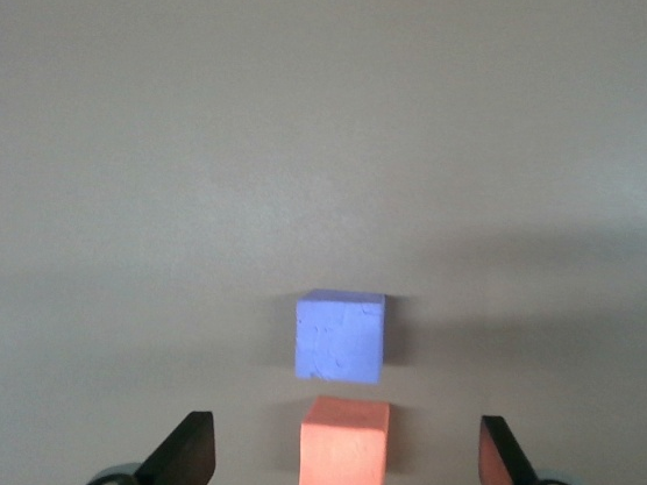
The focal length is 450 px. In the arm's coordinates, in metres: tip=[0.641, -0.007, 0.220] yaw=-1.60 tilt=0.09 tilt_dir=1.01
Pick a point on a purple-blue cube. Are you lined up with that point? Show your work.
Purple-blue cube: at (340, 336)
Going straight down, the gripper lands at: (379, 346)
Gap right in the image ≈ -0.028 m
Gap up in the image ≈ 0.007 m
Image right, in the arm's axes = (cos(yaw), sin(yaw)) = (cos(-1.60), sin(-1.60)) = (-0.029, -1.000)
Image up, in the arm's axes = (-sin(yaw), cos(yaw)) = (1.000, -0.029)
Move = gap right × image right + gap up × image up = -0.028 × (-0.029, -1.000) + 0.007 × (1.000, -0.029) = (0.008, 0.028) m
Target = tip + move = (0.641, -0.007) + (0.008, 0.028) = (0.649, 0.021) m
Length of the move = √(0.008² + 0.028²) = 0.029 m
Lined up (within 0.02 m)? 0.029 ≥ 0.02, so no
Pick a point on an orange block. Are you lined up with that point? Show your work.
Orange block: at (343, 453)
Going straight down, the gripper lands at: (379, 346)
Gap right in the image ≈ -0.029 m
Gap up in the image ≈ -0.082 m
Image right, in the arm's axes = (cos(yaw), sin(yaw)) = (cos(-1.60), sin(-1.60)) = (-0.029, -1.000)
Image up, in the arm's axes = (-sin(yaw), cos(yaw)) = (1.000, -0.029)
Move = gap right × image right + gap up × image up = -0.029 × (-0.029, -1.000) + (-0.082) × (1.000, -0.029) = (-0.081, 0.031) m
Target = tip + move = (0.641, -0.007) + (-0.081, 0.031) = (0.560, 0.024) m
Length of the move = √((-0.081)² + 0.031²) = 0.087 m
Lined up (within 0.02 m)? 0.087 ≥ 0.02, so no
